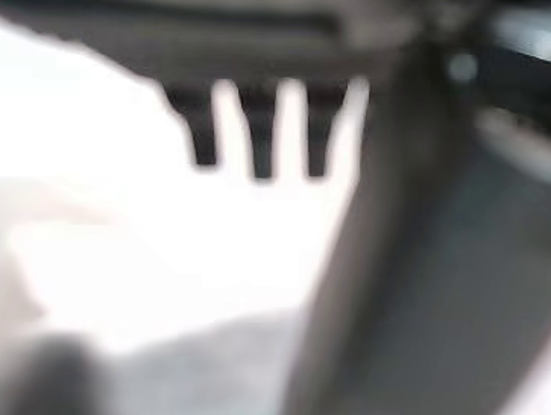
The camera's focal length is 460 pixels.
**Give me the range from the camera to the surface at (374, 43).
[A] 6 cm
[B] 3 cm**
A

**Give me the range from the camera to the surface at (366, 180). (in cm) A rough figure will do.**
6 cm.

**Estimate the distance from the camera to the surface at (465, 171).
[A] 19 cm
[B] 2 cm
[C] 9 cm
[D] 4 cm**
D

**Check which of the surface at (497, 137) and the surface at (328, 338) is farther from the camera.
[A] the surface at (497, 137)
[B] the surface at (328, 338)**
B

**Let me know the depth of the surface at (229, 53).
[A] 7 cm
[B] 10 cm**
A

